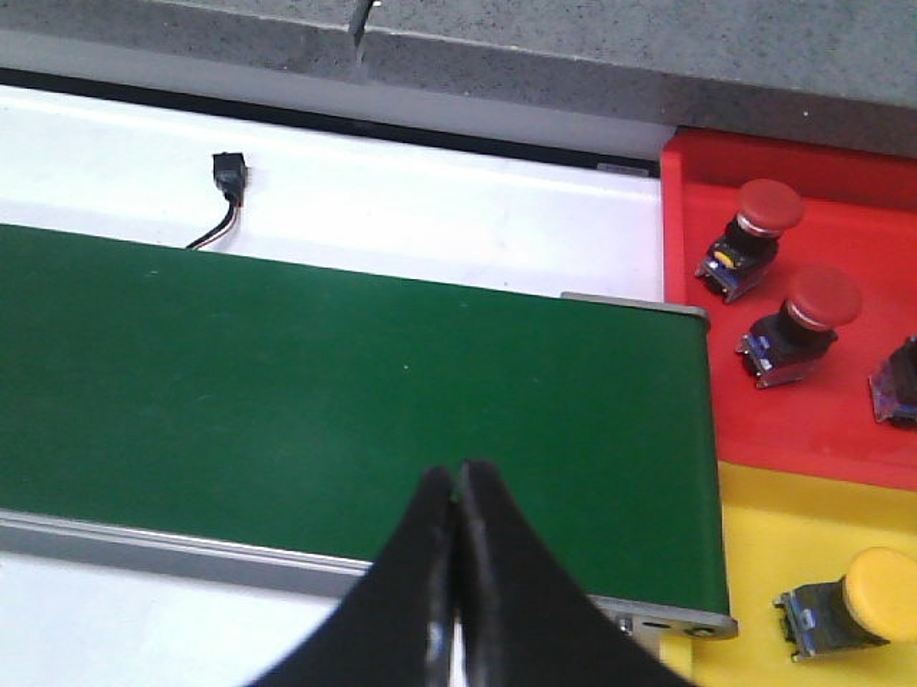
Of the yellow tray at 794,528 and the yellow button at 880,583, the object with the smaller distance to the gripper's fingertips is the yellow button.
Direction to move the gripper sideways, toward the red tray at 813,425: right.
